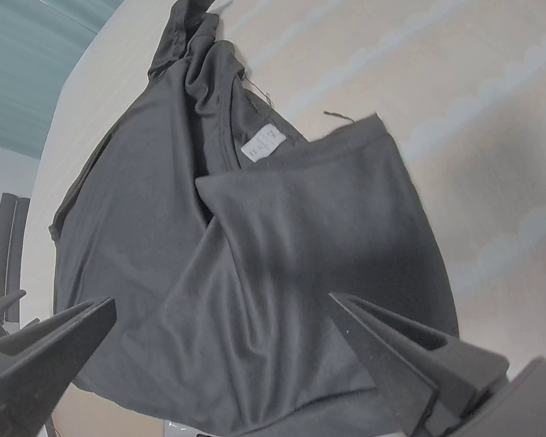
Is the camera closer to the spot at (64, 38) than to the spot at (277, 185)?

Nope.

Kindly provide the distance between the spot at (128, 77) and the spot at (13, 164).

Roughly 2414 mm in a straight line.

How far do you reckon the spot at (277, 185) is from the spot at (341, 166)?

They're about 41 mm apart.

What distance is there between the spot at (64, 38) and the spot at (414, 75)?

My estimate is 1840 mm.

